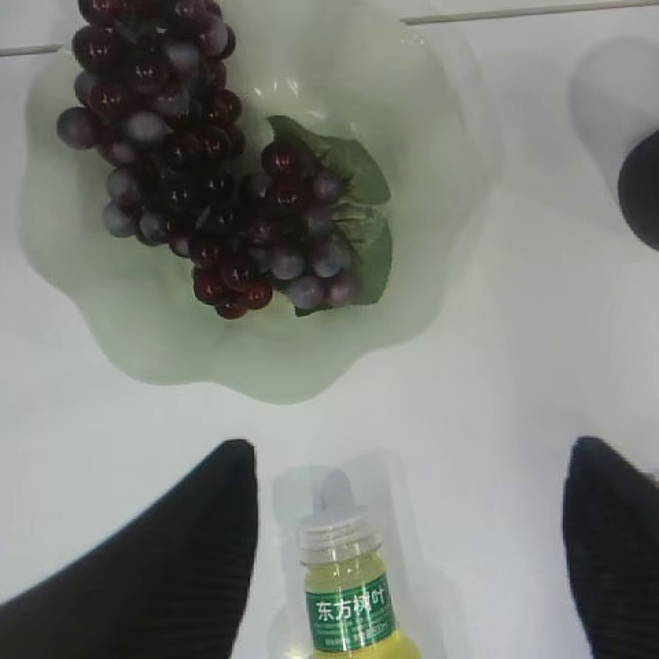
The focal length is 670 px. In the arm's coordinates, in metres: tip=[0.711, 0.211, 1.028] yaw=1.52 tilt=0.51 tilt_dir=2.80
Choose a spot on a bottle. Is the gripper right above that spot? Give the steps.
Bottle: pixel (352, 617)
Going straight down, the gripper lands at: (330, 419)
Gap right in the image ≈ 0.009 m
Gap up in the image ≈ -0.088 m
Image right, in the arm's axes = (cos(yaw), sin(yaw)) = (cos(1.52), sin(1.52)) = (0.051, 0.999)
Image up, in the arm's axes = (-sin(yaw), cos(yaw)) = (-0.999, 0.051)
Move = gap right × image right + gap up × image up = 0.009 × (0.051, 0.999) + (-0.088) × (-0.999, 0.051) = (0.088, 0.005) m
New position = tip + move = (0.711, 0.211) + (0.088, 0.005) = (0.799, 0.216) m
Length of the move = √(0.088² + 0.005²) = 0.088 m
Lined up (within 0.02 m)? 0.088 ≥ 0.02, so no
